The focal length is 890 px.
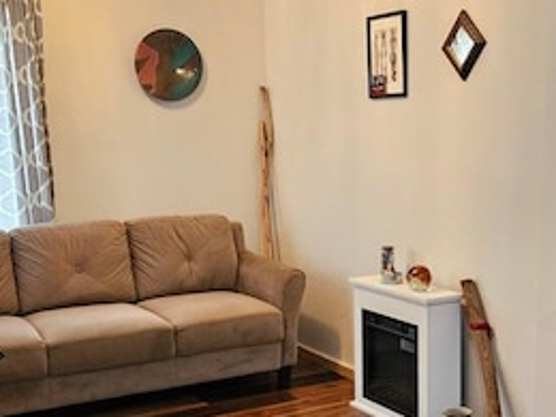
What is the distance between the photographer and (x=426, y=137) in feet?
12.8

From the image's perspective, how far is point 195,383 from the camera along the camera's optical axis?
14.2ft

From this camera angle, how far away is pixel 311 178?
4.91 m

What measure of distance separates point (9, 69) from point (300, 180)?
158 centimetres

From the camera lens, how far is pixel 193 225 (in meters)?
4.81

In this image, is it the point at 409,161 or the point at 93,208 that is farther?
the point at 93,208

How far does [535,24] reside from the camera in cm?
320

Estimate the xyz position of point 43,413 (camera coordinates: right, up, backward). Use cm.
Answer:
(-106, -94, -416)

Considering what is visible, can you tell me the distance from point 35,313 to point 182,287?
0.74 metres

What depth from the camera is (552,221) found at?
10.3 feet

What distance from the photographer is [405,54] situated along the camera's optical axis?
157 inches

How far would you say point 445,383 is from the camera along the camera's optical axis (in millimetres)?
3659

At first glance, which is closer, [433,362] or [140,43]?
[433,362]

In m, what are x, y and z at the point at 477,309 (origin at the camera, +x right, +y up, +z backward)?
(0.82, -0.41, -3.56)

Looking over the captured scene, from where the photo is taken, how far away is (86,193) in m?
4.95

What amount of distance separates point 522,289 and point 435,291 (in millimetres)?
482

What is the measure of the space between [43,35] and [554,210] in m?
2.86

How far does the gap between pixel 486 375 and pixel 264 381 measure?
1430 millimetres

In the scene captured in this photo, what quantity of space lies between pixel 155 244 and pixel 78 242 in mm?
383

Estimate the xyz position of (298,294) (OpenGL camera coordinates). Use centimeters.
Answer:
(11, -43, -442)

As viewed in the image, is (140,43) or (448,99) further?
(140,43)
